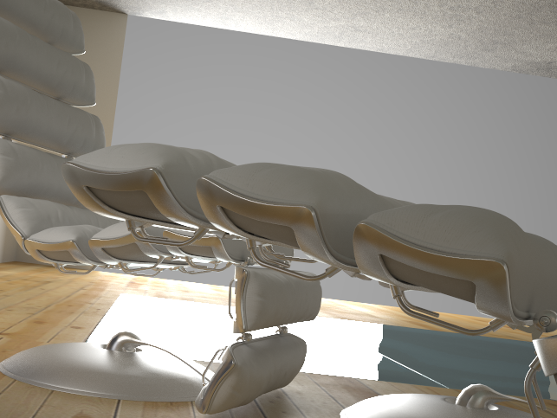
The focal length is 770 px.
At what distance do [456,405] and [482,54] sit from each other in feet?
20.3

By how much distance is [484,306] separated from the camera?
2.03ft

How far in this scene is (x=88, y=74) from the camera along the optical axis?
214 cm

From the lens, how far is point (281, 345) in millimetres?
1778

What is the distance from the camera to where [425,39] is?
23.1ft

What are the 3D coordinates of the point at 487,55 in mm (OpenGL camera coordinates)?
(1943, 1430, -7361)

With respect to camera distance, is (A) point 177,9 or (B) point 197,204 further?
(A) point 177,9

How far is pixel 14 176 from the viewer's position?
65.7 inches

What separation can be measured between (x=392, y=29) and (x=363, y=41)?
0.50 meters

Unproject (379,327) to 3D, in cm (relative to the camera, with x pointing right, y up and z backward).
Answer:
(59, -69, -450)

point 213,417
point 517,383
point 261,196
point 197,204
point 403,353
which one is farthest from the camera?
point 403,353

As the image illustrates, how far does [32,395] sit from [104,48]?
6.15 metres

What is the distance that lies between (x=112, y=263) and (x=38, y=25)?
0.76 meters

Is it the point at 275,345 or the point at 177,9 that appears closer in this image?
the point at 275,345

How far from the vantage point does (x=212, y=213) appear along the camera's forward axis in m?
0.72

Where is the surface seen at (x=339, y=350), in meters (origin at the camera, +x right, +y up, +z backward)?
(0.24, -0.55, -3.01)

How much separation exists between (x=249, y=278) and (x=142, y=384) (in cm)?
36

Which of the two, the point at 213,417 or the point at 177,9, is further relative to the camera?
the point at 177,9

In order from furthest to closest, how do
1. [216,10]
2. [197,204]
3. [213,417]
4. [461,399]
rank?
1. [216,10]
2. [461,399]
3. [213,417]
4. [197,204]

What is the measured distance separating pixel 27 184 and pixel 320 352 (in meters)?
1.46

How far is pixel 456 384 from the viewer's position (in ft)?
8.04

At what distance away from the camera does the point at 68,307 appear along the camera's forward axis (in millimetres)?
3290

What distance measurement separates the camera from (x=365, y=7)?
6.37m
